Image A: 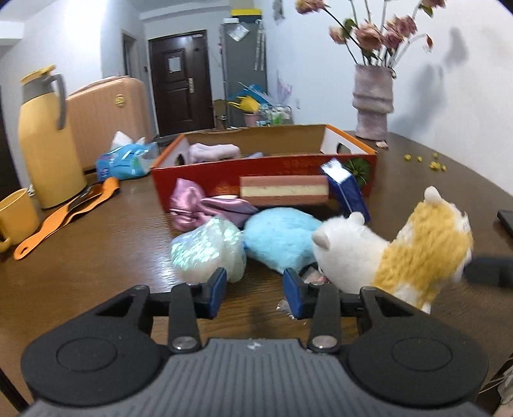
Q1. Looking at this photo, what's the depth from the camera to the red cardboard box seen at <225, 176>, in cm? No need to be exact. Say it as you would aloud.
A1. Thirty-two centimetres.

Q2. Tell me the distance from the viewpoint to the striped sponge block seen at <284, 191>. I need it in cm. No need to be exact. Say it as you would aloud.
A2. Twenty-six centimetres.

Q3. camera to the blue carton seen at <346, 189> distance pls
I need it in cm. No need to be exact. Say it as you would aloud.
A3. Twenty-five centimetres.

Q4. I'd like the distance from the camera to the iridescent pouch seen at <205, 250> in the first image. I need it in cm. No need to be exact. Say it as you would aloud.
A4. Eighteen centimetres.

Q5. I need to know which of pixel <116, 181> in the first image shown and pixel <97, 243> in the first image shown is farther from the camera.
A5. Pixel <116, 181> in the first image shown.

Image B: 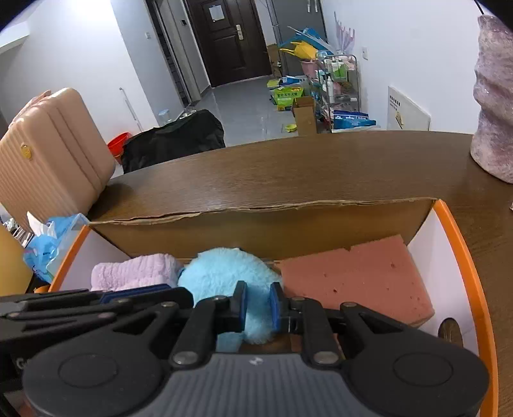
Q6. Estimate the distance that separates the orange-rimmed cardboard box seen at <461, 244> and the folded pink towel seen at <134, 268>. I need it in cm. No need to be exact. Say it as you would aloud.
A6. Twenty-five centimetres.

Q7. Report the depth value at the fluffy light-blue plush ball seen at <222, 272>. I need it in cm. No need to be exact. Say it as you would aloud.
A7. Fifteen centimetres.

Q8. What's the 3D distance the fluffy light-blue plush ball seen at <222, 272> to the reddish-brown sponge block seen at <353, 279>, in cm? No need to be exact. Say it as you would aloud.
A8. Nine centimetres.

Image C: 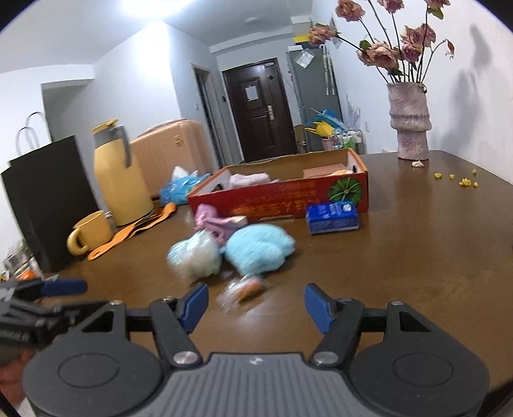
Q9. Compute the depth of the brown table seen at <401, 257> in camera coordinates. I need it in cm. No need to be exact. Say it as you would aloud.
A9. Twenty-five centimetres.

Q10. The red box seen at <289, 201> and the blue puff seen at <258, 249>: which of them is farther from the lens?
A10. The red box.

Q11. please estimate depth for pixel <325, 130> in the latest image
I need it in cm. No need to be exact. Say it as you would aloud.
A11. Two hundred fifty-two centimetres.

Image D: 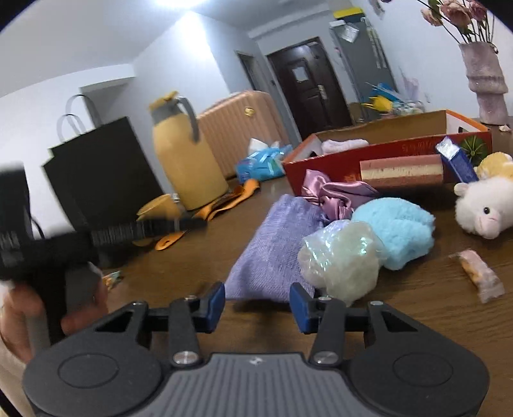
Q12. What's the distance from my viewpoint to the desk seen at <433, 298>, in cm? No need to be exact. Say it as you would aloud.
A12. Fourteen centimetres.

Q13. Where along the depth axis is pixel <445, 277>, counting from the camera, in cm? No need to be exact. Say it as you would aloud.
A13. Fifteen centimetres.

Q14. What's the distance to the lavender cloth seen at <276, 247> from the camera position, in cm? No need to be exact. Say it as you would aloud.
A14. Twenty-two centimetres.

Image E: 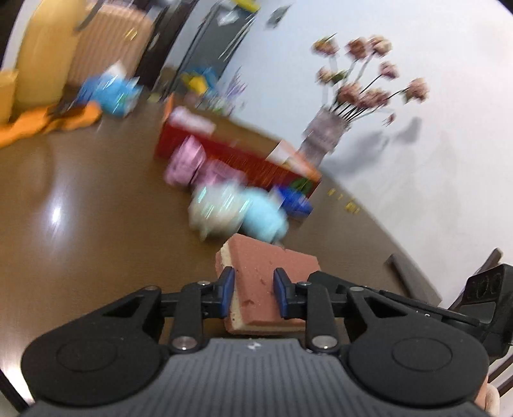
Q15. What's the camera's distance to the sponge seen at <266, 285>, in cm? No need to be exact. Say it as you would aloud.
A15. Fifteen centimetres.

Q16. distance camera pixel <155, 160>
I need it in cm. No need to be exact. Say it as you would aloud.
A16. Thirty-five centimetres.

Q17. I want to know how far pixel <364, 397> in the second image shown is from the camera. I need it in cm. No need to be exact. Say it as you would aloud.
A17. Four centimetres.

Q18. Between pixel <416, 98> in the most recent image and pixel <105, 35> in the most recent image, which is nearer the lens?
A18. Pixel <105, 35> in the most recent image.

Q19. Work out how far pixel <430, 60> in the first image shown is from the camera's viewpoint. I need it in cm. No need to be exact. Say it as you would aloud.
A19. Forty-nine centimetres.

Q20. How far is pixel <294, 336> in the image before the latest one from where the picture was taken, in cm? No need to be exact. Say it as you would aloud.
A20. Seventeen centimetres.

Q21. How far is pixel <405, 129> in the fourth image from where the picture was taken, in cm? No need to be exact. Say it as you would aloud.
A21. Forty-one centimetres.

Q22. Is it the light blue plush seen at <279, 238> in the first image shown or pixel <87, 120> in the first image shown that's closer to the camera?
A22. The light blue plush seen at <279, 238> in the first image shown.

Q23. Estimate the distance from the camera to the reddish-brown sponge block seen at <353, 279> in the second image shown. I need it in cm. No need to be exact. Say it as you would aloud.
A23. Fifteen centimetres.

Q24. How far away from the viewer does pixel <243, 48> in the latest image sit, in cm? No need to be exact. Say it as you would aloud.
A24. Two hundred thirty-nine centimetres.

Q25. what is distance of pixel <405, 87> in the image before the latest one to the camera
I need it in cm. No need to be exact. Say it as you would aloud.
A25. One hundred seventy-six centimetres.

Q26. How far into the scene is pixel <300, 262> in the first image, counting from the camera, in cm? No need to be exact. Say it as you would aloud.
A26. Twenty-one centimetres.

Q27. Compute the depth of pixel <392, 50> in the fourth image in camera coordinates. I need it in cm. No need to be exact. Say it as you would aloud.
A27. One hundred sixty-three centimetres.

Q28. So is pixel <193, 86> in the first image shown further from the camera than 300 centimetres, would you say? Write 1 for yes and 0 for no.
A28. 1

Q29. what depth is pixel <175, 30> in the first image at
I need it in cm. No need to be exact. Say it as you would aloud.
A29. Three hundred forty centimetres.

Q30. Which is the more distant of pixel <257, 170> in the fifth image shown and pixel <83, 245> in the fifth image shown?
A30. Pixel <257, 170> in the fifth image shown.

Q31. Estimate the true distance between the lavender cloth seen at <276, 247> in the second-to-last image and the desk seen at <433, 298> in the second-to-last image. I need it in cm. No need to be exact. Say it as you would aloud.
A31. Fourteen centimetres.

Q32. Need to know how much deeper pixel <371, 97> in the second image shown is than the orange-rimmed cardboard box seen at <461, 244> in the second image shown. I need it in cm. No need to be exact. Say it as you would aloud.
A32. One hundred twelve centimetres.

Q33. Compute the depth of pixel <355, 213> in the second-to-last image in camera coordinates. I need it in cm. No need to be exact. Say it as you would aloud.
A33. Twenty-two centimetres.

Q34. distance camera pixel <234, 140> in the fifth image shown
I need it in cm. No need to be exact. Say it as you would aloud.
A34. Sixty centimetres.

